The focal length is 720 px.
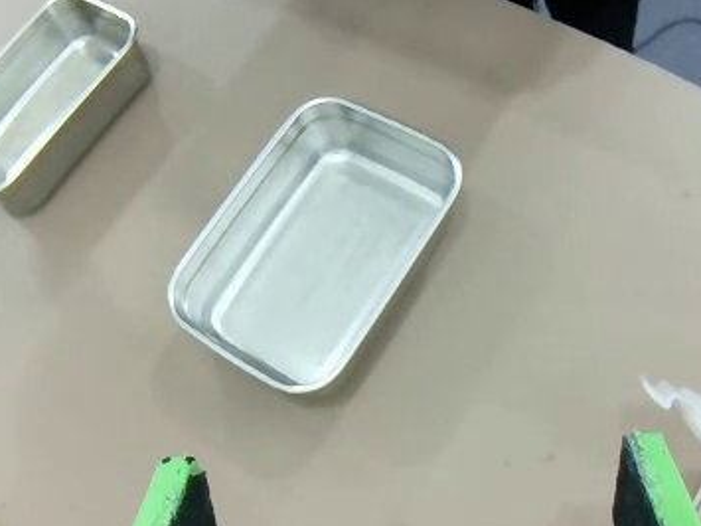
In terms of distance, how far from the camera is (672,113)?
49.4 cm

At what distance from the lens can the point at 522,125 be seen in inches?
20.06

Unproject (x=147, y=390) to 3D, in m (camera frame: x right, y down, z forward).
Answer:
(-0.141, 0.086, 0.476)

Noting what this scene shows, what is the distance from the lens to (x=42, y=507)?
455 millimetres

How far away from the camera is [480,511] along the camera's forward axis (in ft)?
1.348

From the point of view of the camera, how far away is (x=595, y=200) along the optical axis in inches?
18.77

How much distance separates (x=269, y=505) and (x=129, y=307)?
176 millimetres

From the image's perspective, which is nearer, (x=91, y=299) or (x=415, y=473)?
(x=415, y=473)

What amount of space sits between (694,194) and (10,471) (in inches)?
20.86

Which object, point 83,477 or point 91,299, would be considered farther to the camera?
point 91,299

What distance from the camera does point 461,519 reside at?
0.411 meters

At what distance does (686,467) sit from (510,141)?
25.7cm

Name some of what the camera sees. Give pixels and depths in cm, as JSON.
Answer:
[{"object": "pan", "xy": [316, 240], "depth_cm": 49.9}]

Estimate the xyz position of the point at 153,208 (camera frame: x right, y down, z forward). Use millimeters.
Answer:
(-150, -42, 533)

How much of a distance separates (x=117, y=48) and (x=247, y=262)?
0.258m

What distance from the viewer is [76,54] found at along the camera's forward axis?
61.4cm

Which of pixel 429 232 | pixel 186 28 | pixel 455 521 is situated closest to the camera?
pixel 455 521

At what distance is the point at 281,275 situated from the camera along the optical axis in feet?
1.617
